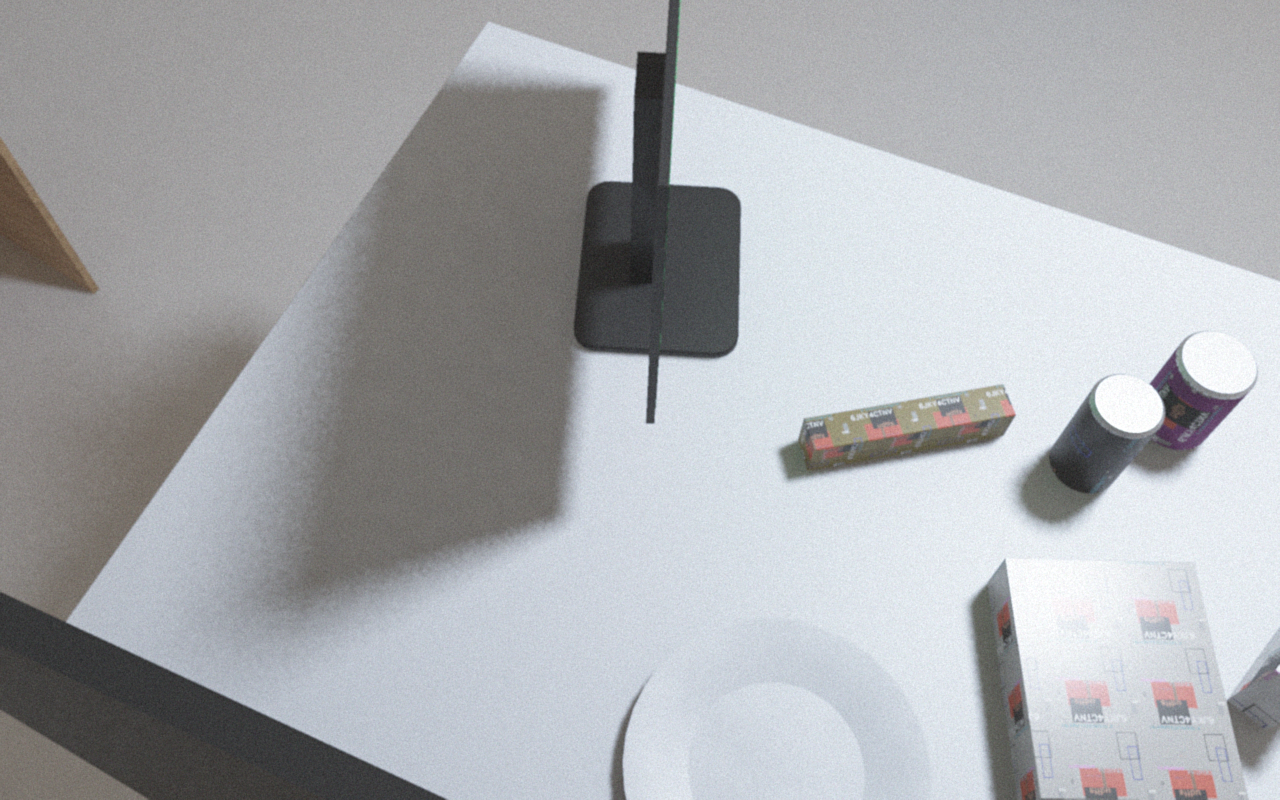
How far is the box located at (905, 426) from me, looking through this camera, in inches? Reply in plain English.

Roughly 44.4 inches.

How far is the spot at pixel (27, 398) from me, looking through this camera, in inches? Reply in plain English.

Roughly 83.4 inches.

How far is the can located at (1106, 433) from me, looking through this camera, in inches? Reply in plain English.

Roughly 41.3 inches.

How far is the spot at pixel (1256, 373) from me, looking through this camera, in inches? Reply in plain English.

Roughly 42.8 inches.

